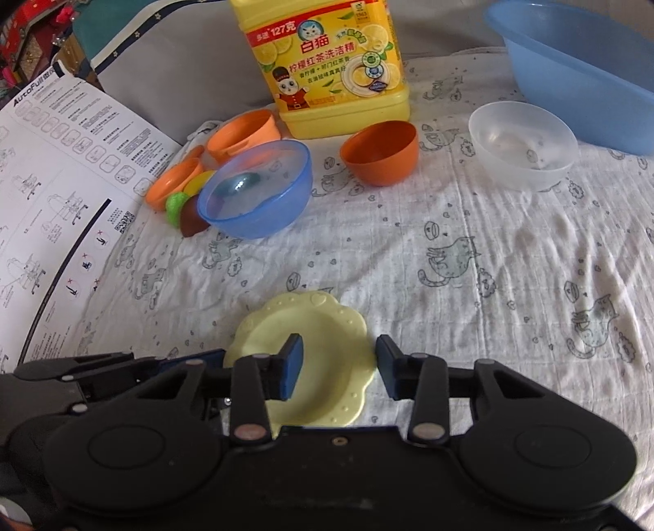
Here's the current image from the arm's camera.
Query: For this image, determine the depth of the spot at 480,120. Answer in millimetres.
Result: ~208 mm.
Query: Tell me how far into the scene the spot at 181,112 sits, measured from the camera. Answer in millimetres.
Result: ~490 mm.
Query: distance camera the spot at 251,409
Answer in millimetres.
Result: ~64 mm.
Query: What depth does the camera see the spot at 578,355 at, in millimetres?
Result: ~127 mm.
